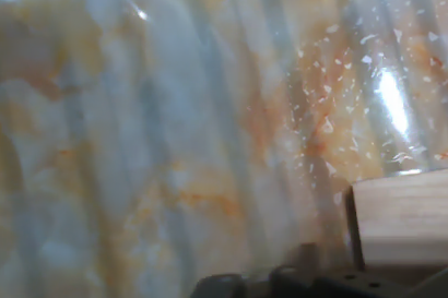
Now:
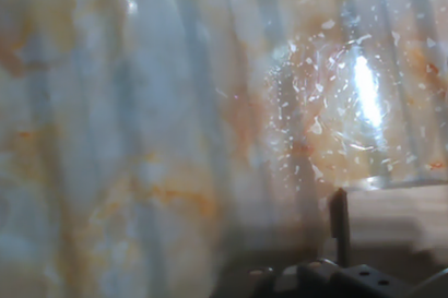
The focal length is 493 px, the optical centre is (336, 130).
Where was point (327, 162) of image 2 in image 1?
[339, 158]
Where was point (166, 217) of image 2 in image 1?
[194, 220]
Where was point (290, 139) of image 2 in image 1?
[303, 139]
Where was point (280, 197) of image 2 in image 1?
[297, 194]
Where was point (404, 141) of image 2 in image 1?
[413, 133]
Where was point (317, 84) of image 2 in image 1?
[325, 86]
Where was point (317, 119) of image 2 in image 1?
[327, 119]
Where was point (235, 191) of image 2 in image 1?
[255, 192]
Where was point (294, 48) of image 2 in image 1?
[301, 54]
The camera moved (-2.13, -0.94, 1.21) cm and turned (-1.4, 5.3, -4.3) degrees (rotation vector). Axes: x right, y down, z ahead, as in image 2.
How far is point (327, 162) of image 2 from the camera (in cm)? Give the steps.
Same point in image 1: (339, 158)
Lens distortion: small
Without the rotation = (339, 158) rotated by (1.4, -5.3, 4.3) degrees = (292, 144)
Parallax in x = 292 − 327 = -35 px
Pixels from centre = 292 − 336 = -44 px
Depth = (focal length × move right − pixels from centre × move ahead) ÷ parallax = (493 × (-2.13) − (-44) × 1.21) ÷ (-35) = (-1050.09 − (-53.24)) ÷ (-35) = -996.85 ÷ (-35) = 28.5 cm
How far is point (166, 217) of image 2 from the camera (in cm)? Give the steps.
Same point in image 1: (194, 220)
Lens distortion: small
Without the rotation = (194, 220) rotated by (1.4, -5.3, 4.3) degrees = (138, 197)
Parallax in x = 138 − 166 = -28 px
Pixels from centre = 138 − 336 = -198 px
Depth = (focal length × move right − pixels from centre × move ahead) ÷ parallax = (493 × (-2.13) − (-198) × 1.21) ÷ (-28) = (-1050.09 − (-239.58)) ÷ (-28) = -810.51 ÷ (-28) = 28.9 cm
